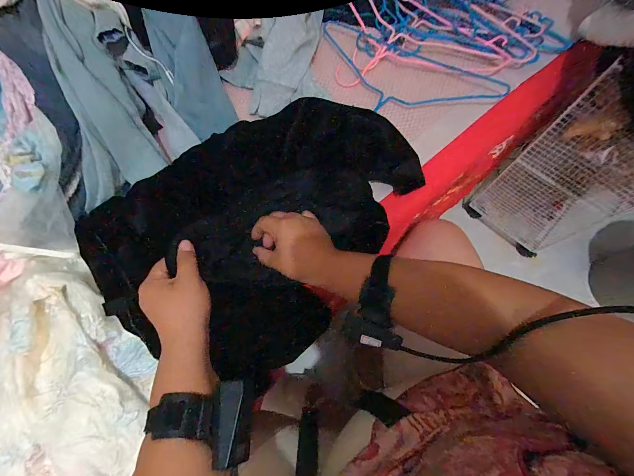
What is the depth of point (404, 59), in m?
0.514
